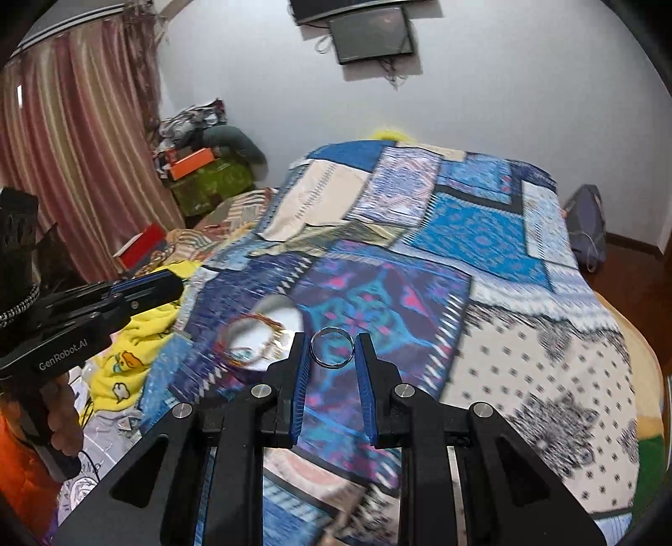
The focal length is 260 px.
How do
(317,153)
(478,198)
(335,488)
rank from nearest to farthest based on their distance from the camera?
(335,488) → (478,198) → (317,153)

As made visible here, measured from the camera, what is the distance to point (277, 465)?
173mm

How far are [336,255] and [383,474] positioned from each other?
27.4 cm

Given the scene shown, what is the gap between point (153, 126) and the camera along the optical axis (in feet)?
4.879

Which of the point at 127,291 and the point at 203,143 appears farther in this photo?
the point at 203,143

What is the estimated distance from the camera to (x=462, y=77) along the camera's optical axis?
84.6 cm

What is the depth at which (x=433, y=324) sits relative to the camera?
0.237 metres

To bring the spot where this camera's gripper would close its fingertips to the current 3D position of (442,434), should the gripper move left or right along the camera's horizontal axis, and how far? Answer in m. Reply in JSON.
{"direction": "right", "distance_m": 0.030}

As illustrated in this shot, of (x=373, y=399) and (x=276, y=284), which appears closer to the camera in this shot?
(x=373, y=399)

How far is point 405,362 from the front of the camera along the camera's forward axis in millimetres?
223

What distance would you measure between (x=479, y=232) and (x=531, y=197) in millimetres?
216

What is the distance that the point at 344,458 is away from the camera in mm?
175

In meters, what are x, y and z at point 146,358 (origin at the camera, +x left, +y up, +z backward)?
(0.367, -0.164, -0.416)

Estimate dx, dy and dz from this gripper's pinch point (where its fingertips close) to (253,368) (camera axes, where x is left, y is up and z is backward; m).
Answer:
(0.072, -0.051, -0.102)

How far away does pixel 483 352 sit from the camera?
205 mm

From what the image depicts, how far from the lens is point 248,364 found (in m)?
0.236

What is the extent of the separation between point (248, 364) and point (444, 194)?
0.534 metres

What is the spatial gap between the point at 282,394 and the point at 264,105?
1.774 metres

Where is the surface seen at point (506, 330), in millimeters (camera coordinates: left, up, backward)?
(-176, -52, -207)

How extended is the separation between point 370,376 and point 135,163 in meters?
2.071

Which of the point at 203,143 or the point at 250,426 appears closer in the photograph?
the point at 250,426

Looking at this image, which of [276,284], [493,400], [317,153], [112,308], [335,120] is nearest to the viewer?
[112,308]

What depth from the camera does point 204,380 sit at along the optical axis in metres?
0.252

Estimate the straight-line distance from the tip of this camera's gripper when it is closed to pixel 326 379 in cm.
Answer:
12.1

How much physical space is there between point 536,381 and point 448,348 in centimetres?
10.1

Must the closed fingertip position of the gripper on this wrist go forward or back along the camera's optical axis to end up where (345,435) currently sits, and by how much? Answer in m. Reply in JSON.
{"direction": "forward", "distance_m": 0.064}

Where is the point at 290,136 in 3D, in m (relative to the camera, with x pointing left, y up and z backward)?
(0.237, 0.904, -1.478)
